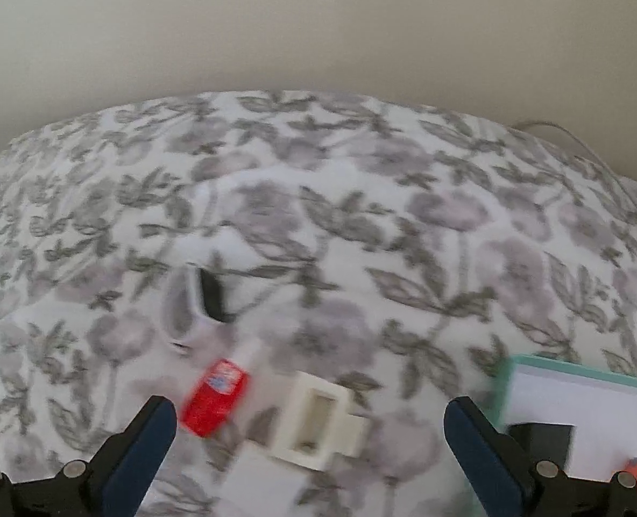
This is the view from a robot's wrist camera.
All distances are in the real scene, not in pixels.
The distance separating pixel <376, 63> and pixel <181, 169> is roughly 25.3 cm.
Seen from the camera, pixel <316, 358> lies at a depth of 20.9 cm.
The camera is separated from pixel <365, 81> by 36.6 cm.
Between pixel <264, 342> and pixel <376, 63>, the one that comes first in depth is pixel <264, 342>.
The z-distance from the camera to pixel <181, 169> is 31.3 cm.
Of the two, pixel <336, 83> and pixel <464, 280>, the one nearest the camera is pixel <464, 280>.
